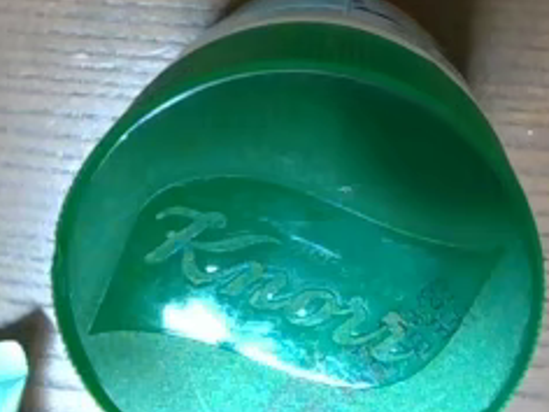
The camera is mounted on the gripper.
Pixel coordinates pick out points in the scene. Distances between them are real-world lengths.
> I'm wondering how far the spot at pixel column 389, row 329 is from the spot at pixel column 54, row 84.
My estimate is 11.6 cm.
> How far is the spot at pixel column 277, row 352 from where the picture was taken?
That's 10.0 cm.
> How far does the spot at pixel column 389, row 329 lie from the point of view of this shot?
The spot at pixel column 389, row 329 sits about 9.8 cm away.
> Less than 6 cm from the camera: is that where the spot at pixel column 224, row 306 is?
No
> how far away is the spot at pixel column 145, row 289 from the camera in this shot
About 10.0 cm.
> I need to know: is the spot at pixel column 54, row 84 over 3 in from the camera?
Yes
